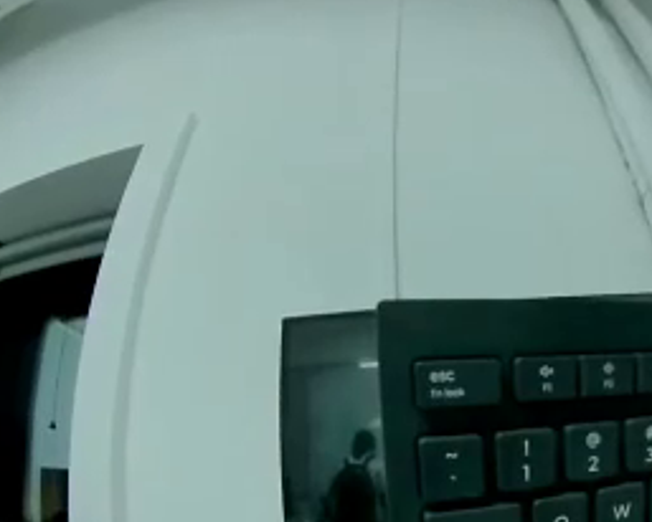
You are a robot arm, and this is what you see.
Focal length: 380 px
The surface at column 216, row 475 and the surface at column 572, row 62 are 127.3 centimetres apart.
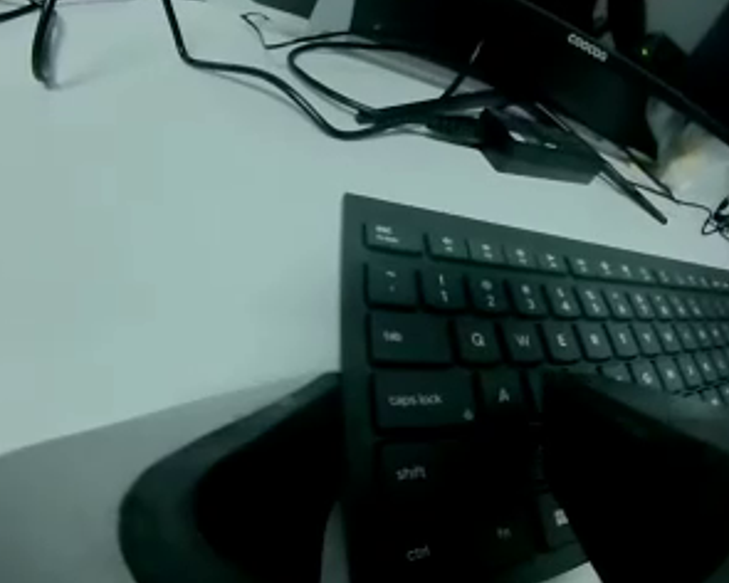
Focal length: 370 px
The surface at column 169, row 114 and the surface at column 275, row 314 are 13.3 centimetres apart.
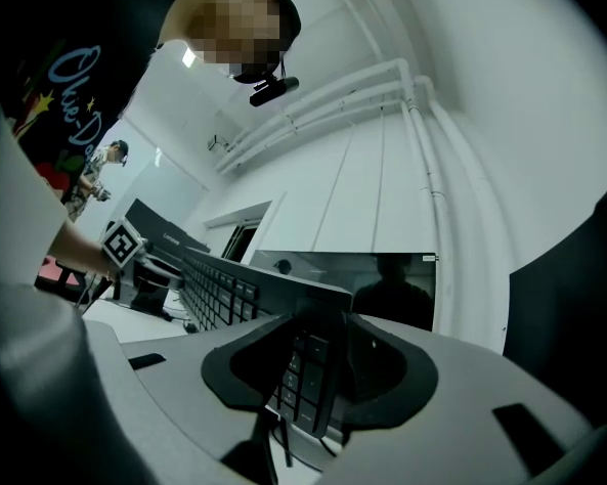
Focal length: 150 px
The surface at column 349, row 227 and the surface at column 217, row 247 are 187.4 centimetres apart.
